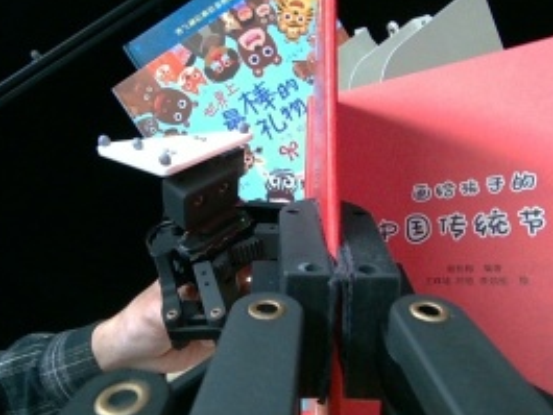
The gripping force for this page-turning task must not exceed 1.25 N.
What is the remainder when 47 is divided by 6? The remainder is 5
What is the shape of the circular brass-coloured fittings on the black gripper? They are round and ring-shaped.
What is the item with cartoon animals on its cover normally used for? Reading
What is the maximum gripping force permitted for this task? 1.25 N
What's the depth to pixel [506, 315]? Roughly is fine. ~7 inches
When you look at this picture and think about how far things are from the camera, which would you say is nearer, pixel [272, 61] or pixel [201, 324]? pixel [201, 324]
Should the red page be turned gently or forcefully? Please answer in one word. Gently
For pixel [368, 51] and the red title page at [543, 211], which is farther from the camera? pixel [368, 51]
